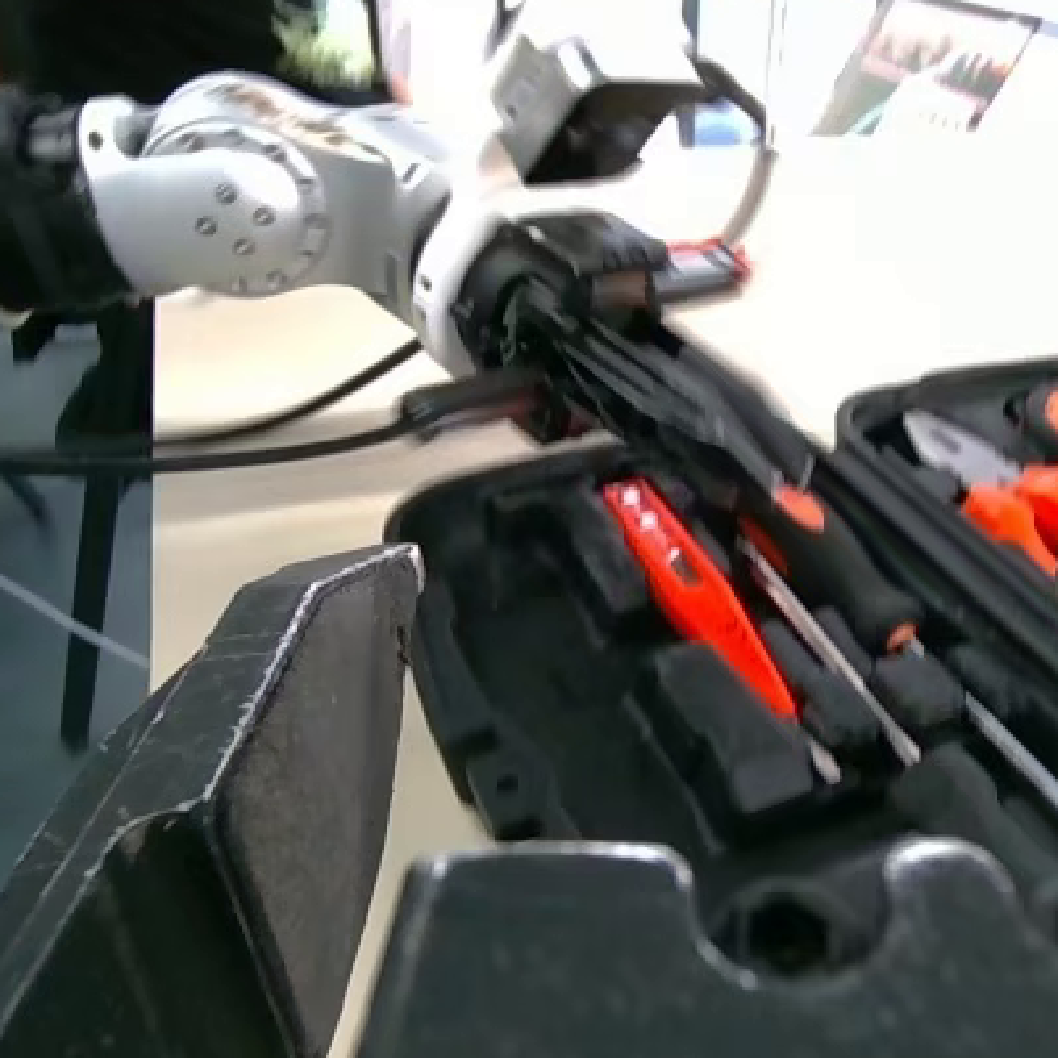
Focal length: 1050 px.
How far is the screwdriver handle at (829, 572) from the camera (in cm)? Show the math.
True size ≈ 2.2 cm
Endpoints: (805, 597), (859, 543)
Size in the image = √((859 − 805)² + (597 − 543)²) = 76 px
Depth = focal length × true size ÷ size in the image = 1050 × 2.2 ÷ 76 = 30.4 cm
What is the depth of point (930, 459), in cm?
33.9
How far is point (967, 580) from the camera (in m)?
0.278
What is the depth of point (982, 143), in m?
0.790
